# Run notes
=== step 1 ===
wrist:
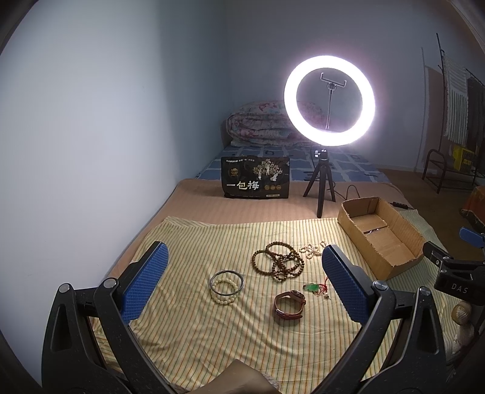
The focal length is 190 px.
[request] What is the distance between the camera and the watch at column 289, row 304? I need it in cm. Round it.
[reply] I'd say 30 centimeters.
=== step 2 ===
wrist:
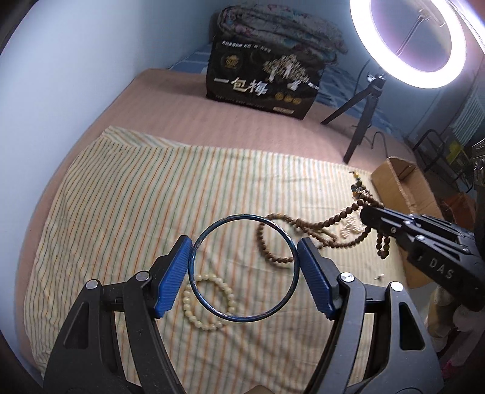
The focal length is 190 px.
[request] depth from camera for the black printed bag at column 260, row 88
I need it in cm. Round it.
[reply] 35 centimeters.
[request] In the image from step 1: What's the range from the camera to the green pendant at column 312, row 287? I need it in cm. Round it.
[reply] It's roughly 33 centimeters from the lens.
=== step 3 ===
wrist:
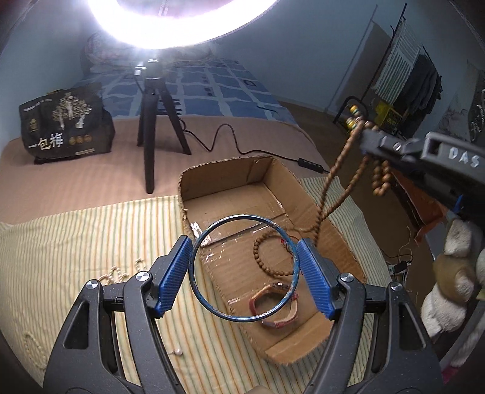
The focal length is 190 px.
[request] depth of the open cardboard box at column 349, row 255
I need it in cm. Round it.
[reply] Somewhere near 22 centimeters.
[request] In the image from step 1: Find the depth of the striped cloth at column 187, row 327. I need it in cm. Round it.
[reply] Somewhere near 27 centimeters.
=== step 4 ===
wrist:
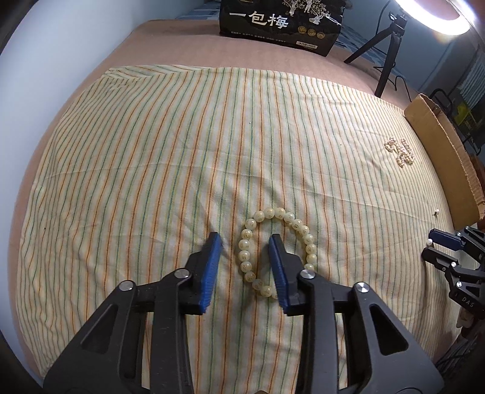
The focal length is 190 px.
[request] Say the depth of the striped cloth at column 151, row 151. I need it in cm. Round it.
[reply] Maybe 14 centimeters.
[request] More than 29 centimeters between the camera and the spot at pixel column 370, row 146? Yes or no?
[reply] No.
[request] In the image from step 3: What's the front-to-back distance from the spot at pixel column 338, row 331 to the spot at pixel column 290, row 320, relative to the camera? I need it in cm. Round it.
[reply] By about 14 centimeters.
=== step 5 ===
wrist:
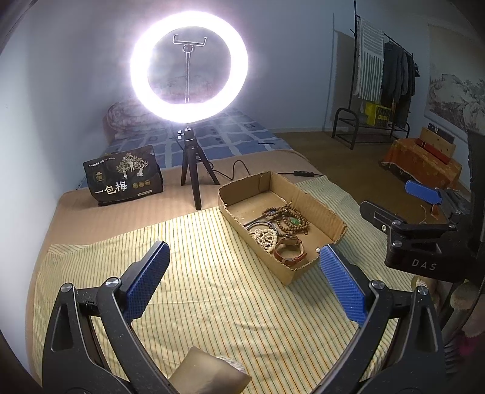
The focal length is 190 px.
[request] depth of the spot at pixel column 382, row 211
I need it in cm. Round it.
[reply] Around 13 centimeters.
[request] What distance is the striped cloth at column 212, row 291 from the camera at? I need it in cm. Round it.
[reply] I'd estimate 29 centimeters.
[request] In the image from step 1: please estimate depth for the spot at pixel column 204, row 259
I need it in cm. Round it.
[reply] Around 42 centimeters.
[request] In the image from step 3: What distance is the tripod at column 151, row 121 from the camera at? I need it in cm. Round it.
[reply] I'd estimate 23 centimeters.
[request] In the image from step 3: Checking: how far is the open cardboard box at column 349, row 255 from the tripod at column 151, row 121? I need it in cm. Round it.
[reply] Around 34 centimeters.
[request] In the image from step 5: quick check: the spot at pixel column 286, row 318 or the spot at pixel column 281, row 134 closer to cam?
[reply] The spot at pixel column 286, row 318 is in front.
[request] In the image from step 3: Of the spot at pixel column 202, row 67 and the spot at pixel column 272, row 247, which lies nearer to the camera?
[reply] The spot at pixel column 272, row 247 is closest.
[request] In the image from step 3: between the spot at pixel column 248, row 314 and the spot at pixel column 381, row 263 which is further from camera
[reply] The spot at pixel column 381, row 263 is farther.
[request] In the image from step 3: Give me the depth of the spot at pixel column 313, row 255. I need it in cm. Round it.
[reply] The depth is 9 centimeters.
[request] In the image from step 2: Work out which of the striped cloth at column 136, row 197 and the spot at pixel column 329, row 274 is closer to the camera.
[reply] The spot at pixel column 329, row 274 is in front.
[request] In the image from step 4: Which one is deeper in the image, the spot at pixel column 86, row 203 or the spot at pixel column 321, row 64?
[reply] The spot at pixel column 321, row 64, by depth.
